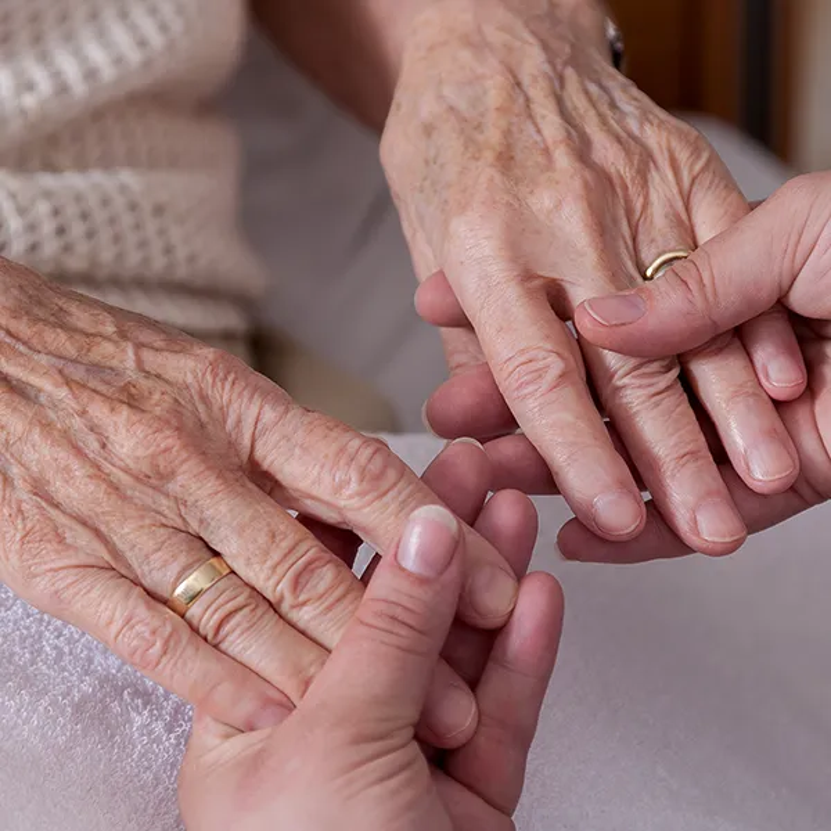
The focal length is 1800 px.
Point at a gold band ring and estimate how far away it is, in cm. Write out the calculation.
Location: (197, 585)
Edges: (169, 608), (225, 561)
Size in pixels = √((225 − 169)² + (608 − 561)²) = 73 px
Physical size ≈ 1.9 cm
Depth = focal length × physical size ÷ size in pixels = 1800 × 1.9 ÷ 73 = 46.8 cm
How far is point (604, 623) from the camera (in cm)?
54.4
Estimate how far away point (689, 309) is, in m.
0.527
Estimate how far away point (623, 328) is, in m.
0.523
